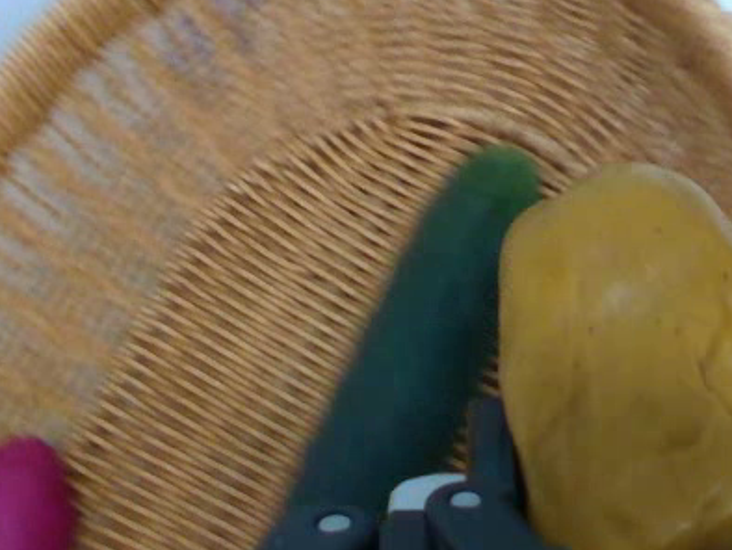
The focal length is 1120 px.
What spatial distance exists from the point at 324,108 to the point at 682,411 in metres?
0.271

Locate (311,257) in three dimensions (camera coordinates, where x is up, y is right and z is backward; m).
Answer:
(0.006, -0.019, -0.391)

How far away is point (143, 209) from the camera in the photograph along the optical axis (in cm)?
40.4

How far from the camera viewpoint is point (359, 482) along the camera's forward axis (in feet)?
0.948

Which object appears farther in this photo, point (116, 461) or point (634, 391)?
point (116, 461)

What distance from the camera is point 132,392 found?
39.0 centimetres

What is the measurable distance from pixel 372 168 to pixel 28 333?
12.9 centimetres

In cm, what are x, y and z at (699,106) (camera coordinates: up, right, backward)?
(5.0, 9.8, -32.8)

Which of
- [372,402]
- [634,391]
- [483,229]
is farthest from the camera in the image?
[483,229]

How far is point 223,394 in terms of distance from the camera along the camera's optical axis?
0.381 meters

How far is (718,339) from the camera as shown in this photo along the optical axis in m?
0.156

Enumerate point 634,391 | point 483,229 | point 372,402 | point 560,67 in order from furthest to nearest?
point 560,67 > point 483,229 > point 372,402 > point 634,391

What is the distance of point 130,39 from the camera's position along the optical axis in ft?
1.264

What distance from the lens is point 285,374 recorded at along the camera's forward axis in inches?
14.82

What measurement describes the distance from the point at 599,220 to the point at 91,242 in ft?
0.873

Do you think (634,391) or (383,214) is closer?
(634,391)

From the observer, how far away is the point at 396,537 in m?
0.145

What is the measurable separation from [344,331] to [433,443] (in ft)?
0.278

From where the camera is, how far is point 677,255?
0.160 metres

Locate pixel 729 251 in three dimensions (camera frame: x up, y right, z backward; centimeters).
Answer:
(0.4, 5.4, -16.3)

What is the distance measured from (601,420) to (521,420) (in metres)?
0.013

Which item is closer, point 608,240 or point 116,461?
point 608,240

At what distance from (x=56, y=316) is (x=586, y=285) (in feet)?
0.888
